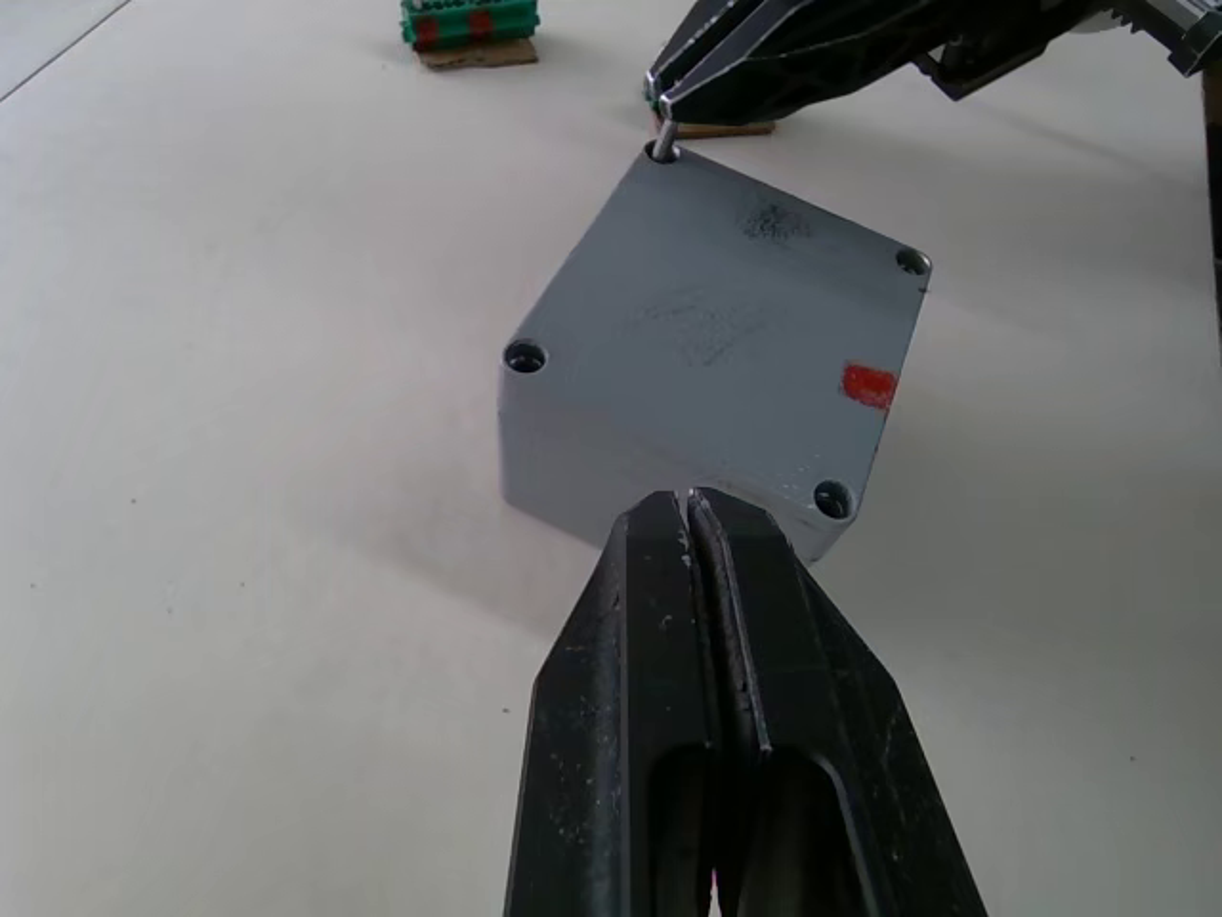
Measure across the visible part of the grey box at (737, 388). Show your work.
Physical size ~ 7.0 cm
Edge pixels: (539, 303), (874, 447)
Apparent size = sqrt((874 - 539)**2 + (447 - 303)**2) = 365 px
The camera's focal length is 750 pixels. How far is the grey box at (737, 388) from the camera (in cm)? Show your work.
Depth = focal length * physical size / apparent size = 750 * 7.0 / 365 = 14.4 cm
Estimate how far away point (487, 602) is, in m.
0.174
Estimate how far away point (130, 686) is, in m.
0.156
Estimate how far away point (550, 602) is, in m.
0.176
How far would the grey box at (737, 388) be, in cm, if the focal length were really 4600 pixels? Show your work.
Depth = focal length * physical size / apparent size = 4600 * 7.0 / 365 = 88.2 cm
